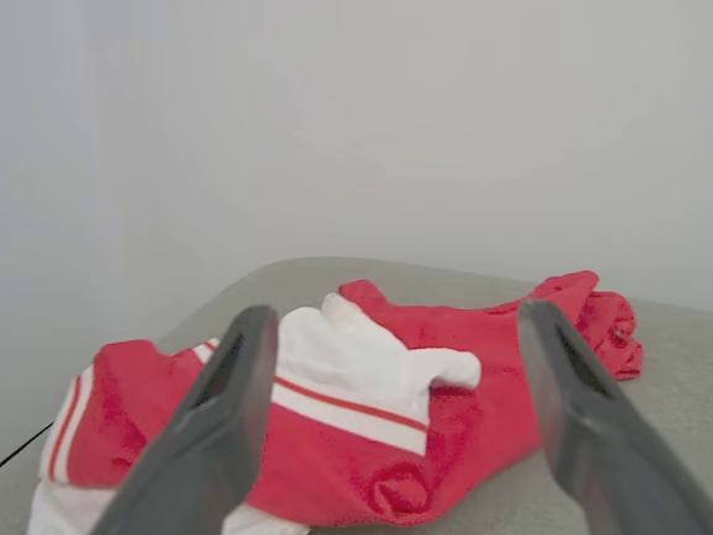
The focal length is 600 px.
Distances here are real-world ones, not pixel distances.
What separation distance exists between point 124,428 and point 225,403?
257mm

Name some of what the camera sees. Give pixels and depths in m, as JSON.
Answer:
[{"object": "garment", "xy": [406, 419], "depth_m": 0.279}]

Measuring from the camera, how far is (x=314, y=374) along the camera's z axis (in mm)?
308

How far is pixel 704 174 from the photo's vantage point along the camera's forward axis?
58.2 centimetres

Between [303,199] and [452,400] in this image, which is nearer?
[452,400]

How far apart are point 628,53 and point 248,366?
23.59 inches

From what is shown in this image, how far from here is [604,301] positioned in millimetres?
404

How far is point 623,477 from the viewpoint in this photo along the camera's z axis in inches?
2.64

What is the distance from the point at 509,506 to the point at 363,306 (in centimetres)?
16.9

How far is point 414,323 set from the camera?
1.265ft

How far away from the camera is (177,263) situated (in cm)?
89.1

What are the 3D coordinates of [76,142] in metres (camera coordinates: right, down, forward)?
(-0.386, -0.174, 0.868)

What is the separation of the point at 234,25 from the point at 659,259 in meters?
0.545

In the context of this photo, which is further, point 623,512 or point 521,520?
point 521,520

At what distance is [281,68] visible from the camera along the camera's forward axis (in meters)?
0.706

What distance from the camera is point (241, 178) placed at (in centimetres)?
78.5

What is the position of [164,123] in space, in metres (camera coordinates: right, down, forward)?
(-0.246, -0.186, 0.803)

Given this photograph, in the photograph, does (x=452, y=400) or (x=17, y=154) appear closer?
(x=452, y=400)
